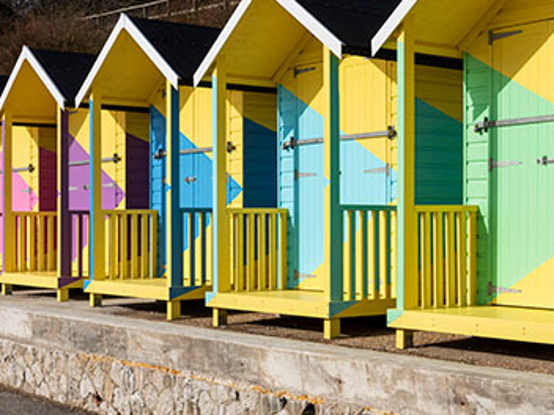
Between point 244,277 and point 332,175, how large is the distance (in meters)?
1.93

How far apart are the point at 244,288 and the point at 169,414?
2287 millimetres

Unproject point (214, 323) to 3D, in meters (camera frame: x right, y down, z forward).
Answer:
(-0.56, 1.06, 9.61)

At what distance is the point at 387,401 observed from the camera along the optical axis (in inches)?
226

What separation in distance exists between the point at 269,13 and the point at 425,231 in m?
2.82

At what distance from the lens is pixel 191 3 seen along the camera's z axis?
29.7 meters

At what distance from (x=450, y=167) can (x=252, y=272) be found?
2.27m

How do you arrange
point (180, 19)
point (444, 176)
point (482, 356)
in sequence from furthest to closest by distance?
point (180, 19), point (444, 176), point (482, 356)

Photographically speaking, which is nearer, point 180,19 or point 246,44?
point 246,44

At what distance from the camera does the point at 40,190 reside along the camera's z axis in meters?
14.7

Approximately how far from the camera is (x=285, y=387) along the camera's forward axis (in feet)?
21.4

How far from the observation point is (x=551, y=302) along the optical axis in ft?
24.6

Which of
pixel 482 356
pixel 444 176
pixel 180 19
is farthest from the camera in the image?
pixel 180 19

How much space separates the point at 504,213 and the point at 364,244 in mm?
1392

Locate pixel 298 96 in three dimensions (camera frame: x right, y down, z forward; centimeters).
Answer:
(21, -110, 1016)

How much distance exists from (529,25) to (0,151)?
9.90m

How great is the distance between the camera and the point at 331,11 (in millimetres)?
8643

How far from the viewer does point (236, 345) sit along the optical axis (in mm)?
6958

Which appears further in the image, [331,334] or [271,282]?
[271,282]

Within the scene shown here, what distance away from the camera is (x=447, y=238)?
7.83 metres

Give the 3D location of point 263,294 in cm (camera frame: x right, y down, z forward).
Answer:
(-11, 78, 931)

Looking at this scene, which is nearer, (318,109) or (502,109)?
(502,109)

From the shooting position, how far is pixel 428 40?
313 inches
